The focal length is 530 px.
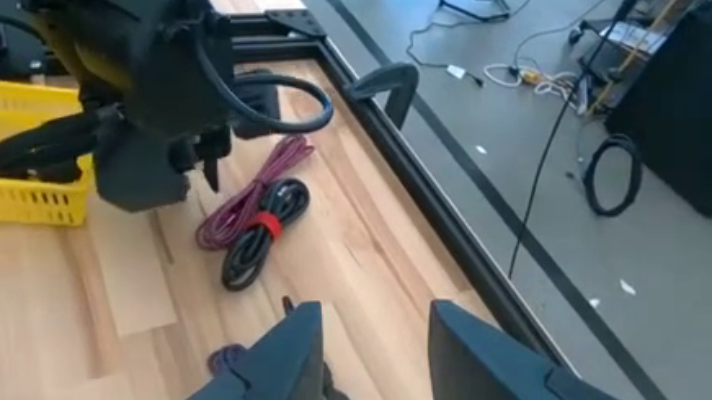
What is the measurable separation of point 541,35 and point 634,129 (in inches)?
35.58

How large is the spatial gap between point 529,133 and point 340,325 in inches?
80.58

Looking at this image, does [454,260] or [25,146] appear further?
[454,260]

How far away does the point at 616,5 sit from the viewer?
11.462 ft

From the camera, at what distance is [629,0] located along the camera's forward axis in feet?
9.762

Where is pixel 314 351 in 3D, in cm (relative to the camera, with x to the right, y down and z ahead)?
(-0.7, 2.3, 8.1)

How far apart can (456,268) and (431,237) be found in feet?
0.125

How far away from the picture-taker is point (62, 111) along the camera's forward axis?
0.430m

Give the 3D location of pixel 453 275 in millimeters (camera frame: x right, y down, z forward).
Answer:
(87, 68, 480)

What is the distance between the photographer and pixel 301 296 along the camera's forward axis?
42.2cm

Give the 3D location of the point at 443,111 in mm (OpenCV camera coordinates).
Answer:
(356, -359, 2233)

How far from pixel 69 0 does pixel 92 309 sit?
209mm

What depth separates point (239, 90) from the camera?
0.364 meters

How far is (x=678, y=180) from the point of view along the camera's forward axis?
7.329ft

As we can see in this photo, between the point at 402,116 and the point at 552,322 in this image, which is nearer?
the point at 402,116

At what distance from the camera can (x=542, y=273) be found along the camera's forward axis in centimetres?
172.3

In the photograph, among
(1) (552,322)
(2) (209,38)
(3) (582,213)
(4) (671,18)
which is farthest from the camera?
(4) (671,18)

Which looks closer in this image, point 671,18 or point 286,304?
point 286,304

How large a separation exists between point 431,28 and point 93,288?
2.589m

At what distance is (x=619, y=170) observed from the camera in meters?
2.155

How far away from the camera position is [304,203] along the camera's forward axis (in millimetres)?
477

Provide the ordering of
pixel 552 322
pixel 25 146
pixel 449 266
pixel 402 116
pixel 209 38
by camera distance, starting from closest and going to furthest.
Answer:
pixel 209 38, pixel 25 146, pixel 449 266, pixel 402 116, pixel 552 322

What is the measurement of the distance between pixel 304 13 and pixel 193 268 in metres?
0.409
